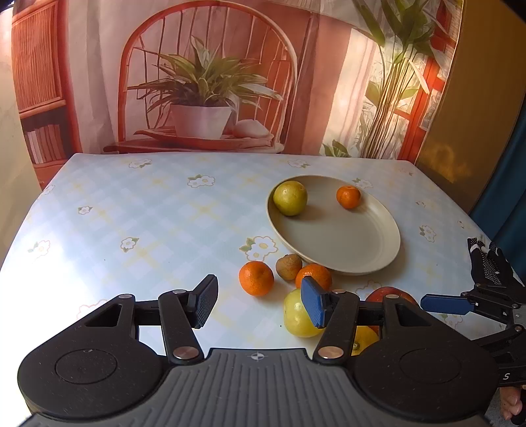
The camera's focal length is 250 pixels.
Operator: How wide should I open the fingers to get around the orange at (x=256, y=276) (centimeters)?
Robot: Somewhere near 3.5 centimeters.
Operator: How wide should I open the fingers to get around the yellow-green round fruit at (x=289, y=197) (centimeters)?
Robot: Somewhere near 4.6 centimeters.
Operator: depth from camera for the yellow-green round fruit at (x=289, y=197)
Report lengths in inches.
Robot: Looks like 12.6 inches.
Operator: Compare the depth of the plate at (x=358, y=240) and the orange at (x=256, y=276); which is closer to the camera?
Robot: the orange
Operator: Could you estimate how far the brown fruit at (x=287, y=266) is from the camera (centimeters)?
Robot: 25.5 centimeters from the camera.
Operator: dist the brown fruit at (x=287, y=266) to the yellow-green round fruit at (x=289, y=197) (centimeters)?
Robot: Straight line: 10.2 centimeters.
